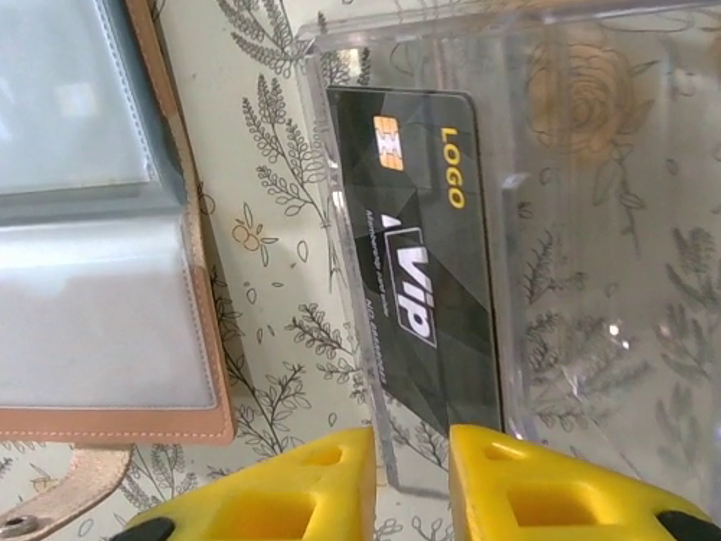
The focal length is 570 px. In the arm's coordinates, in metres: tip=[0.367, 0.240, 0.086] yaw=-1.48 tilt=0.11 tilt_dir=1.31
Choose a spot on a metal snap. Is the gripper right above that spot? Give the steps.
Metal snap: pixel (6, 524)
Spot straight below the gripper: (428, 331)
Error right in the image ≈ -0.116 m
Error up in the image ≈ -0.063 m
Image right, in the arm's axes = (cos(yaw), sin(yaw)) = (cos(-1.48), sin(-1.48)) = (0.091, -0.996)
Image up, in the arm's axes = (-sin(yaw), cos(yaw)) = (0.996, 0.091)
Move = error right · image right + error up · image up = -0.116 · (0.091, -0.996) + (-0.063) · (0.996, 0.091) = (-0.073, 0.110) m
New position = tip + move = (0.367, 0.240) + (-0.073, 0.110) = (0.294, 0.350) m
Distance to move = √((-0.073)² + 0.110²) = 0.132 m
Lined up (within 0.02 m)? 0.132 ≥ 0.02, so no
